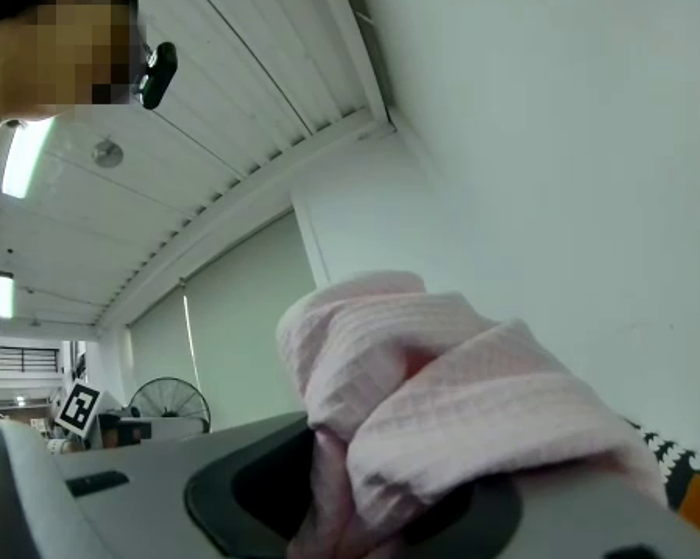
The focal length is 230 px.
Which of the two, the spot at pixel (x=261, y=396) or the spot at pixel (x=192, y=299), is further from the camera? the spot at pixel (x=192, y=299)
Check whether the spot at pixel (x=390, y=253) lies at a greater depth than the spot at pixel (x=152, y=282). no
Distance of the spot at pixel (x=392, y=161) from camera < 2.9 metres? yes
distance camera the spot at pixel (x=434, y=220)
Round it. 1.4 metres
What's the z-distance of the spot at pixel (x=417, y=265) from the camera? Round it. 1.4 metres
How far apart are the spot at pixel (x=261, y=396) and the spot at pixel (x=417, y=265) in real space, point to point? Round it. 1.6 metres
